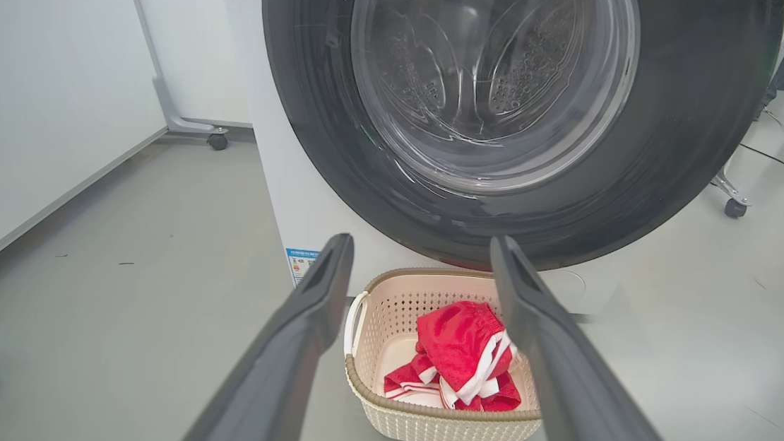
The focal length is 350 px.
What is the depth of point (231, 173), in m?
1.059
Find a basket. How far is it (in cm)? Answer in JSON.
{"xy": [407, 292], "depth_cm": 56.6}
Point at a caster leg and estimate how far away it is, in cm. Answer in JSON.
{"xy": [216, 140], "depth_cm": 118.5}
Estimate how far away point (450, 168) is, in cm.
47.8
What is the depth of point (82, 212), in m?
0.864
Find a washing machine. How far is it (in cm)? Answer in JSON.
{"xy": [504, 85], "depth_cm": 44.2}
